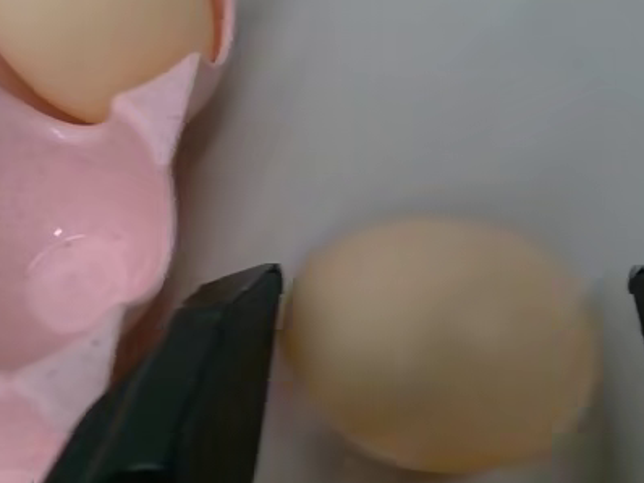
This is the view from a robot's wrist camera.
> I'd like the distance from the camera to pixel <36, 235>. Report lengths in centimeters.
Its depth is about 11.7 centimeters.
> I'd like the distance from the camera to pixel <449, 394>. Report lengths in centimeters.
Its depth is about 8.5 centimeters.
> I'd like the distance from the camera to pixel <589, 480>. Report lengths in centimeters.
Its depth is about 9.2 centimeters.
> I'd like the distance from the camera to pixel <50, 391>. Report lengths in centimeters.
Its depth is about 8.3 centimeters.
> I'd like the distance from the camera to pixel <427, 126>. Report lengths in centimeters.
Its depth is about 12.7 centimeters.
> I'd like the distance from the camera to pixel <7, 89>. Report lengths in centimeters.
Its depth is about 11.2 centimeters.
